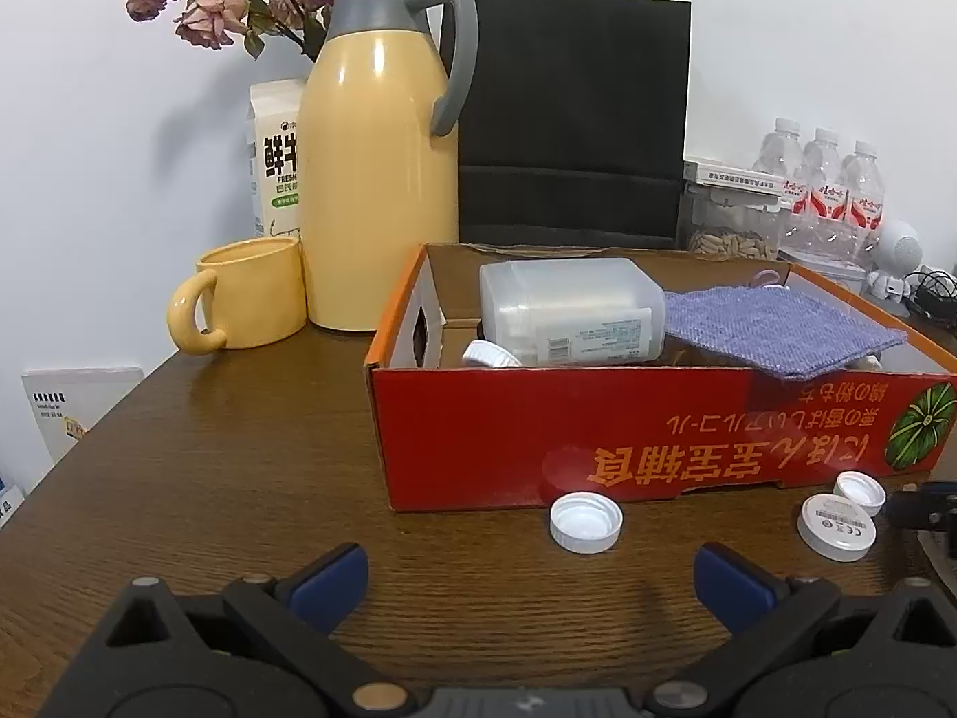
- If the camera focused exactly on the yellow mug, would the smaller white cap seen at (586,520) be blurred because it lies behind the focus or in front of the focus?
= in front of the focus
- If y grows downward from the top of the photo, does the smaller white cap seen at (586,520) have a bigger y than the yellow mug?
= yes
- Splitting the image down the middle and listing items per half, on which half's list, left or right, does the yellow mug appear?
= left
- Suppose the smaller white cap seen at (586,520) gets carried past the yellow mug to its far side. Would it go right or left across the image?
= left
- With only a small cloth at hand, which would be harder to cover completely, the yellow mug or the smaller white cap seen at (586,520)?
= the yellow mug
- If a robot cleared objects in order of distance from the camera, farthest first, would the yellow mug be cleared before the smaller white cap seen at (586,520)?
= yes
